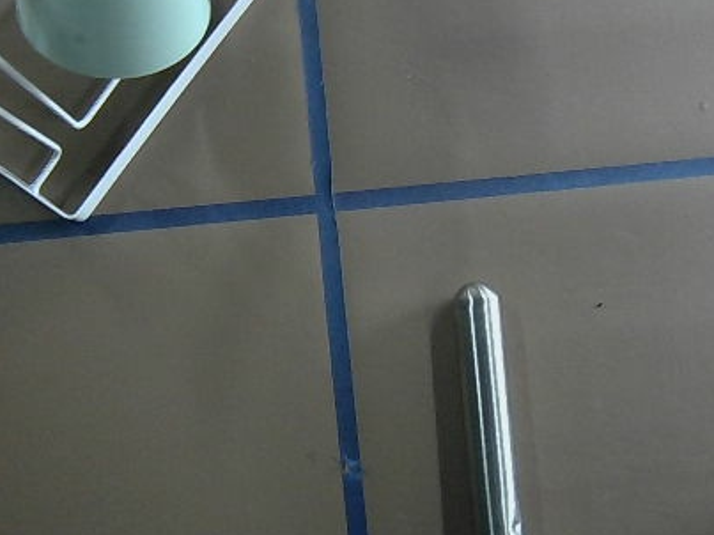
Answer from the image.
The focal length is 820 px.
**Question:** How far is the spot at pixel (684, 174) from me, looking through this camera?
**Answer:** ~42.3 cm

**Question:** How far is the spot at pixel (204, 480) from me, looking through this camera?
**Answer:** ~41.6 cm

**Question:** How far is the spot at pixel (574, 66) from me, looking through this camera?
**Answer:** ~42.7 cm

**Question:** How far is the spot at pixel (126, 298) from me, looking through this camera?
**Answer:** ~42.2 cm

**Question:** How far is the spot at pixel (41, 289) from me, looking through this camera?
**Answer:** ~42.3 cm

**Question:** How far is the spot at pixel (333, 105) from me, looking through this camera?
**Answer:** ~42.7 cm

**Question:** From the camera, how far is the spot at pixel (431, 270)?
**Answer:** ~42.1 cm

**Question:** Kindly provide the distance between the spot at pixel (333, 105) and the spot at pixel (41, 289).
**Answer:** ~17.2 cm

